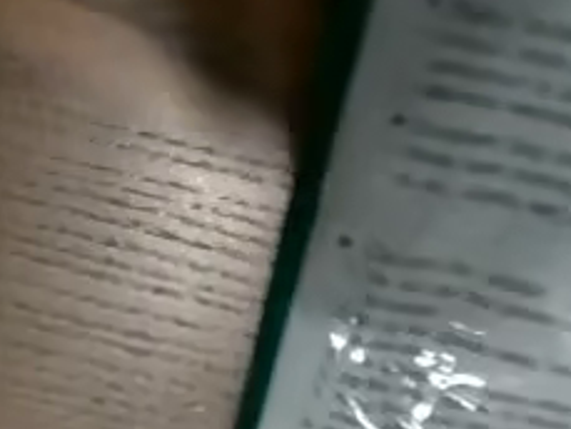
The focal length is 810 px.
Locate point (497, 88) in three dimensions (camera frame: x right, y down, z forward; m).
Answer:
(0.025, -0.015, 0.099)

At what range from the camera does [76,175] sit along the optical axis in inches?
4.71

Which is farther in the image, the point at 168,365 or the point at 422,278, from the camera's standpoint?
the point at 168,365

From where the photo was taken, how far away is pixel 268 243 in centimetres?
12.3

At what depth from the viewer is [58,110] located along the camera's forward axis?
0.378 feet

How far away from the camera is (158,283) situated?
128mm

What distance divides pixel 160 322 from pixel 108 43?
0.153ft

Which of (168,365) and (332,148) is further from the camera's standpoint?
(168,365)

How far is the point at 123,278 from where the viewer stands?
0.419 feet

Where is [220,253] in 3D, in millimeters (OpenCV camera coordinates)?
(-10, 6, 124)

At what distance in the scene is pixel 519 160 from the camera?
10.2 centimetres

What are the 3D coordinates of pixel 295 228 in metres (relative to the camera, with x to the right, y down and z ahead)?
(0.001, 0.002, 0.116)

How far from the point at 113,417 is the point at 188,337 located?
0.023 meters

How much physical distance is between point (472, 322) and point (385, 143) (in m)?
0.029

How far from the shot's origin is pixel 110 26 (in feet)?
0.356

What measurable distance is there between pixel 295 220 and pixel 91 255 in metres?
0.034

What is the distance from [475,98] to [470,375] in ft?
0.136

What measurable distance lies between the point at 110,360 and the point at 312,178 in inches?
1.99

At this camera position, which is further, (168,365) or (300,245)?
(168,365)

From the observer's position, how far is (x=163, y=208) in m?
0.121

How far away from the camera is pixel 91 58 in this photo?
0.364 ft
